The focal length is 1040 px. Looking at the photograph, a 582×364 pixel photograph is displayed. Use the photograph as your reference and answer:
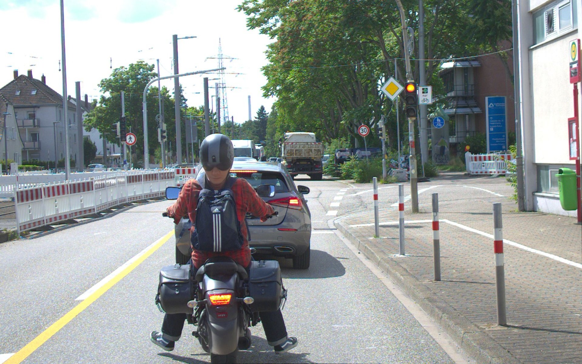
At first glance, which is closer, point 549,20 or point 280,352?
point 280,352

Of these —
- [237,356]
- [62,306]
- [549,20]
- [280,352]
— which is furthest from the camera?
[549,20]

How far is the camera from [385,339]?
28.0 ft

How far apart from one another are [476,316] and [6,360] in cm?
395

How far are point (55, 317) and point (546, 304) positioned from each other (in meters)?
4.55

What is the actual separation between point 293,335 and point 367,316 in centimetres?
215

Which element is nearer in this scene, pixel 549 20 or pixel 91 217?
pixel 549 20

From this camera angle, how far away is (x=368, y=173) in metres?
54.7

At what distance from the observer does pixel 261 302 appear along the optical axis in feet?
21.4

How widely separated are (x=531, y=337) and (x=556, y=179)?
14269mm

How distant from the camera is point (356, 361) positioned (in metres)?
7.69

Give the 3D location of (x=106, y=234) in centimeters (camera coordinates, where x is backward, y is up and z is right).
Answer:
(-2178, -116, -384)

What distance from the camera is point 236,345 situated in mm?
6262

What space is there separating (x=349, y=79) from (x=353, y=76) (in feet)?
2.42

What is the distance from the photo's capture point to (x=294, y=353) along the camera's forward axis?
752 cm

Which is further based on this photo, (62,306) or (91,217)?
(91,217)

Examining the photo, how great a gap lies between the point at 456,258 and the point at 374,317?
14.3 feet

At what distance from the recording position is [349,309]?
33.5 feet

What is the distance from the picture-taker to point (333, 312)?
1011 centimetres

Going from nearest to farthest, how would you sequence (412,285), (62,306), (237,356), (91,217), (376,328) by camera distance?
(237,356) → (376,328) → (62,306) → (412,285) → (91,217)

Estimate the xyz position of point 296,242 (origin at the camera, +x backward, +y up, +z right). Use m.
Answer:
(-13.23, -0.81, 0.09)

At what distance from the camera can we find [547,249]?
14463 millimetres

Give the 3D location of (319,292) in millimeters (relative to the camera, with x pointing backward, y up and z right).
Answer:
(-11594, -1262, 341)
